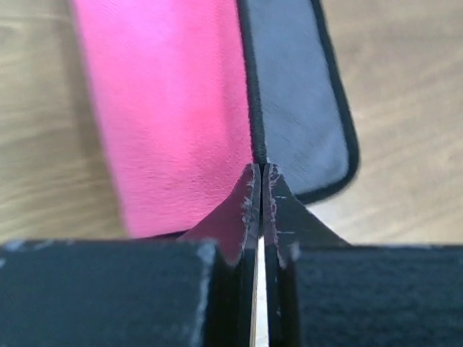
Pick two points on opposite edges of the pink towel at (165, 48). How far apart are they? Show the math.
Physical span ≈ 9.1 cm
Opposite edges: (86, 62), (239, 37)
Apparent span = √((239 − 86)² + (62 − 37)²) = 155 px
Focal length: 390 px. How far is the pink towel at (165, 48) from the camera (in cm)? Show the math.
Distance from the camera = focal length × physical span ÷ apparent span = 390 × 9.1 ÷ 155 = 22.9 cm
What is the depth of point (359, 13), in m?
0.31
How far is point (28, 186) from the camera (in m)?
0.21
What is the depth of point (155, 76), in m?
0.22
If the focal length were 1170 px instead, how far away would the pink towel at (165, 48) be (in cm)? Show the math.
Distance from the camera = focal length × physical span ÷ apparent span = 1170 × 9.1 ÷ 155 = 68.7 cm
